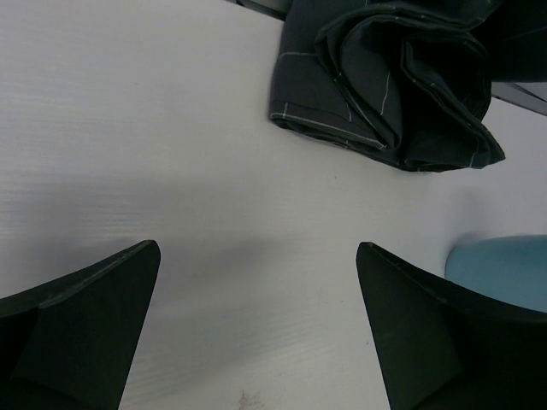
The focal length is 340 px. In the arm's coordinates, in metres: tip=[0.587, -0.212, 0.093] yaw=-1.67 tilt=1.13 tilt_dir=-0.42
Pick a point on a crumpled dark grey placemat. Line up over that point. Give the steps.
Crumpled dark grey placemat: pixel (393, 77)
Where the gripper would land: (205, 251)
Offset right in the picture ≈ 0.122 m
Offset up in the picture ≈ 0.129 m
Picture right, in the arm's axes = (cos(yaw), sin(yaw)) = (cos(-1.67), sin(-1.67)) = (-0.099, -0.995)
Picture up, in the arm's axes = (-sin(yaw), cos(yaw)) = (0.995, -0.099)
Move = offset right · picture right + offset up · picture up = 0.122 · (-0.099, -0.995) + 0.129 · (0.995, -0.099) = (0.116, -0.134) m
New position = tip + move = (0.587, -0.212) + (0.116, -0.134) = (0.703, -0.346) m
Length of the move = √(0.116² + (-0.134)²) = 0.177 m
Lined up before moving (within 0.02 m)? 0.177 ≥ 0.02, so no
